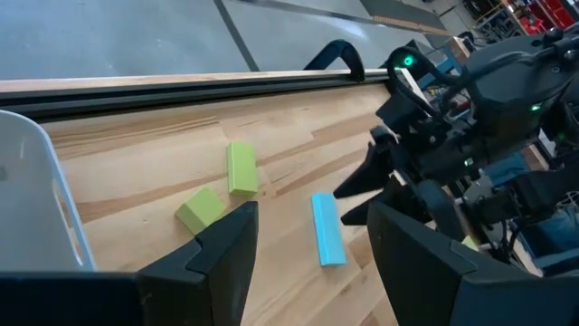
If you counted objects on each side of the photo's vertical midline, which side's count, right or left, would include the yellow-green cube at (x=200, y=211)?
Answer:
left
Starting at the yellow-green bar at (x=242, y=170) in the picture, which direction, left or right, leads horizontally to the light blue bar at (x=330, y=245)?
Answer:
right
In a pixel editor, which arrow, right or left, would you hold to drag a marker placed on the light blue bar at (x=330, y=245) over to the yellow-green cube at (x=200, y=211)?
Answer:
left
